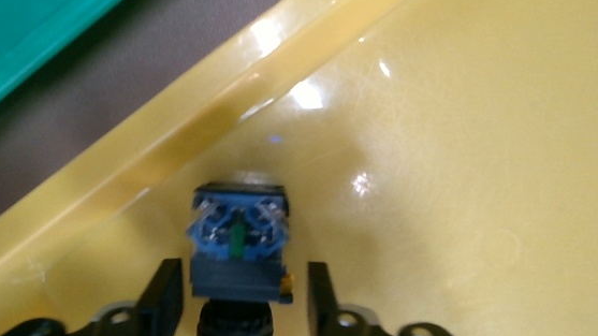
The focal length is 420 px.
horizontal and vertical end effector correction for the button located at <237, 240>: 0.2 cm left; 2.5 cm up.
depth of the button located at <237, 240>: 14.2 cm.
